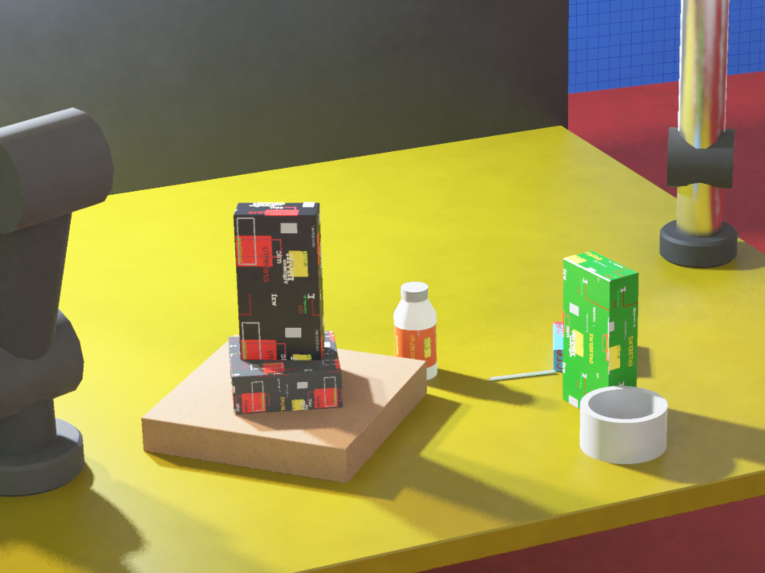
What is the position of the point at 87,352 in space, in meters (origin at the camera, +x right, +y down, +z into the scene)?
(-0.347, 0.077, 2.748)

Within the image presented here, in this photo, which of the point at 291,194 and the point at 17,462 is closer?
the point at 17,462

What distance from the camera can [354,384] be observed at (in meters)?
2.548

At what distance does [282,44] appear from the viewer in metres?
3.274

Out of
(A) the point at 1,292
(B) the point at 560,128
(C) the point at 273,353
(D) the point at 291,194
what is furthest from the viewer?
(B) the point at 560,128

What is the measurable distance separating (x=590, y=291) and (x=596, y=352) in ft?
0.222

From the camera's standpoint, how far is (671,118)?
543.6 centimetres

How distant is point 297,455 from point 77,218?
2.804ft

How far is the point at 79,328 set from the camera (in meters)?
2.815

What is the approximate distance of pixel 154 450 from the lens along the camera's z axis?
2.492 metres

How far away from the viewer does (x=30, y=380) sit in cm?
237.4

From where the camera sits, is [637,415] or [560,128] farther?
[560,128]

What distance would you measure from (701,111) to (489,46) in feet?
1.912

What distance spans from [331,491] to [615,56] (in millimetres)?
3375

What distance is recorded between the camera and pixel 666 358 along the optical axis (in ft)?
8.829

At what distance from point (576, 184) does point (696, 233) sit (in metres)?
0.336

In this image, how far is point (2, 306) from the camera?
7.653 ft

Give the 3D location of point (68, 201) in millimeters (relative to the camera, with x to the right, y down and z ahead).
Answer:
(-303, -82, 2259)

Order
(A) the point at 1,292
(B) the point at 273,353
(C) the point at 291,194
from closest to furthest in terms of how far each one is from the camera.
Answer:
(A) the point at 1,292, (B) the point at 273,353, (C) the point at 291,194

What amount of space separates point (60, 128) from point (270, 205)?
293mm

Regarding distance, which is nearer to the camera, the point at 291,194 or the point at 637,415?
the point at 637,415

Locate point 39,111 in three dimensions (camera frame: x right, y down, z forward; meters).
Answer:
(-0.466, -0.237, 3.171)

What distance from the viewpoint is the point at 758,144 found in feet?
17.212
